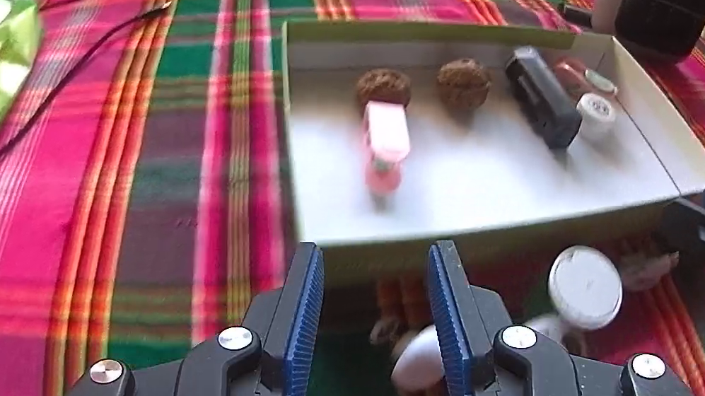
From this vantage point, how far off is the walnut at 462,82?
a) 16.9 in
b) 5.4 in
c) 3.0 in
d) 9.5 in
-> d
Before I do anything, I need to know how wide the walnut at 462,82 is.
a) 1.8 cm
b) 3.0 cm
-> b
